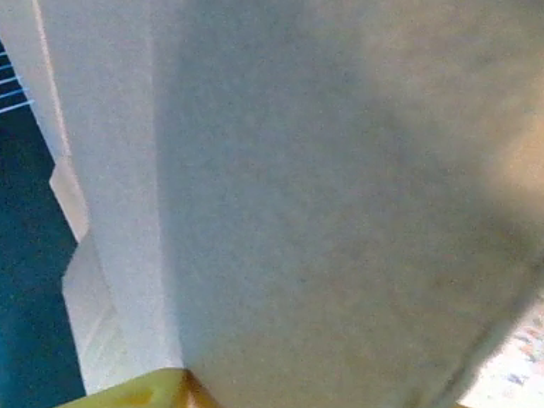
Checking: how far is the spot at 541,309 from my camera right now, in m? 0.094
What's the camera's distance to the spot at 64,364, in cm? 65.4
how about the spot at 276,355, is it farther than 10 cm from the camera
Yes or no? No
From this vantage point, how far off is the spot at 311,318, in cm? 7.5
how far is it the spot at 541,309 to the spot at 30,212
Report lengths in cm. 67.5
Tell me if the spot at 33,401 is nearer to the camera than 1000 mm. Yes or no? Yes
